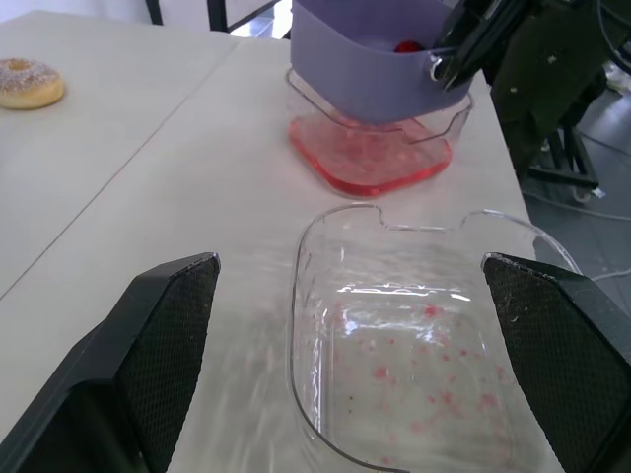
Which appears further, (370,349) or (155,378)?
(370,349)

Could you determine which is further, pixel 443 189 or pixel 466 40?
pixel 443 189

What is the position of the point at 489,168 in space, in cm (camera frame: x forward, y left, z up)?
(40.4, -18.0, 7.0)

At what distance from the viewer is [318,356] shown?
0.25m

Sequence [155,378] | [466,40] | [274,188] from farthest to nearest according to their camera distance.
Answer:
[274,188] → [466,40] → [155,378]

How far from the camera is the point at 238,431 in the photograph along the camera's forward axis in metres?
0.21

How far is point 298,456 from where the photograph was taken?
0.20 m

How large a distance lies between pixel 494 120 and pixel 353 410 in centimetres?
40.3

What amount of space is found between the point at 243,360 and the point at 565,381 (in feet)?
0.65

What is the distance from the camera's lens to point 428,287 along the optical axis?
0.29 m

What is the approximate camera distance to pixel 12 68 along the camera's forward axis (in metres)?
0.43

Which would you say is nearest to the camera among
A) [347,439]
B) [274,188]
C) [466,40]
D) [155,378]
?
[155,378]

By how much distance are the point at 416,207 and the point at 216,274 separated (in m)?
0.28

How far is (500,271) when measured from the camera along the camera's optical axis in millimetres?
93

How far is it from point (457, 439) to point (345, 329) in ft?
0.30

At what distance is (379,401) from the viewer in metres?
0.23

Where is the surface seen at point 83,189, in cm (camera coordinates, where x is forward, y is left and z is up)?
(35.1, 21.4, 4.2)

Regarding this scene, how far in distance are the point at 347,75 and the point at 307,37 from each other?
2.13 inches

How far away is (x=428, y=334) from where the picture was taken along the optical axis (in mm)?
262

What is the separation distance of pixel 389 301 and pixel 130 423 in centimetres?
23.6

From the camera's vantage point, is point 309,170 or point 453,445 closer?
point 453,445

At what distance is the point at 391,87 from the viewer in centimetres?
28.8

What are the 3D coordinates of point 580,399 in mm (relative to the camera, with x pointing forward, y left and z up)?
(65, -44, -28)
